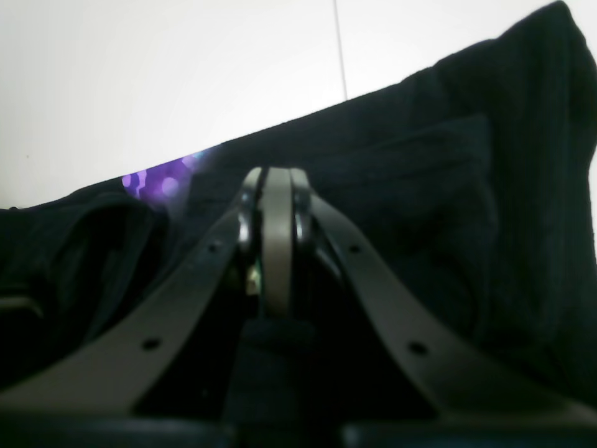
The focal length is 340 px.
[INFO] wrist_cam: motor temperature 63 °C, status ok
**Question:** how far away is pixel 231,238 from the camera in this shot
Tell me briefly.
**Answer:** About 8.8 cm.

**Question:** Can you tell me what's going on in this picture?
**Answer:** A dark gripper reaches in from the bottom of the view over a rumpled, folded piece of black fabric lying on a white surface.

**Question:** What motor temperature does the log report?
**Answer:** 63 °C

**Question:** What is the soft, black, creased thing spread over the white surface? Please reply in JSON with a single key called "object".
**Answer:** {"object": "piece of black fabric"}

